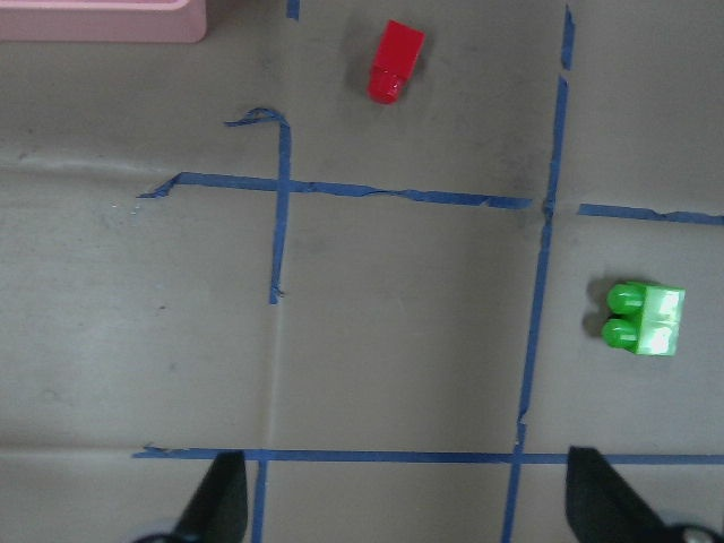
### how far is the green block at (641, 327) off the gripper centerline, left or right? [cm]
23.2 centimetres to the right, roughly.

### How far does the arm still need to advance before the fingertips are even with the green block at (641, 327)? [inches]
The green block at (641, 327) is 11.9 inches ahead.

